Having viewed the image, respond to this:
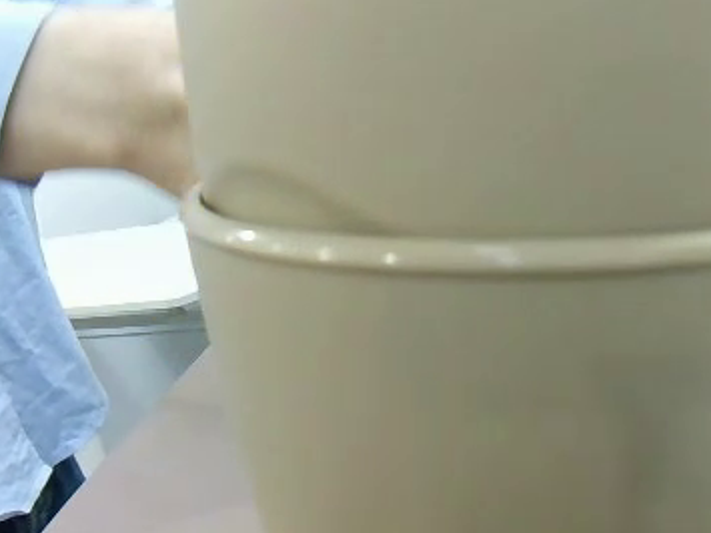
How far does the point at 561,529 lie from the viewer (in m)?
0.065

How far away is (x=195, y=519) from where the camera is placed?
0.513 m

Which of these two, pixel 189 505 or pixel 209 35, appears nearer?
pixel 209 35

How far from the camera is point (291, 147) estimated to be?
63mm

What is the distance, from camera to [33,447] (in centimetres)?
59.4

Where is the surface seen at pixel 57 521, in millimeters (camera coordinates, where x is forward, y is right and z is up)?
(525, -244, -197)

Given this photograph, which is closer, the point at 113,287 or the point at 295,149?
the point at 295,149

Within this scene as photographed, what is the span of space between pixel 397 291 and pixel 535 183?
1.4cm

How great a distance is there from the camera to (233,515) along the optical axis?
51.2cm

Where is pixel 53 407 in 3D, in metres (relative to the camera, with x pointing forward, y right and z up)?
(0.625, -0.282, -0.124)

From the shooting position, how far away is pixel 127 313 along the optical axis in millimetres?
1152

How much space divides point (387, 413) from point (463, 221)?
0.061 ft

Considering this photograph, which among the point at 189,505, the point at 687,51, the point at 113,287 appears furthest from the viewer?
the point at 113,287

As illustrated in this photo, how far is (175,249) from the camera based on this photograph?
1.475 meters

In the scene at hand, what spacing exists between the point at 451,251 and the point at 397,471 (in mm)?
23

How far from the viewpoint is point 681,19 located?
0.051 m

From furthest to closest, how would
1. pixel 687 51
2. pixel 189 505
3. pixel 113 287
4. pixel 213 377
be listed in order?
pixel 113 287, pixel 213 377, pixel 189 505, pixel 687 51

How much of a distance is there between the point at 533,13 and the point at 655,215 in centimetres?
1.9

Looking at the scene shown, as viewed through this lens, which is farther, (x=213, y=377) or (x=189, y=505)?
(x=213, y=377)

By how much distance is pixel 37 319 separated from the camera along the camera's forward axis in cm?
62.5

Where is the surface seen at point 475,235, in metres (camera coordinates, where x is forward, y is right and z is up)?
(0.059, 0.010, 0.003)
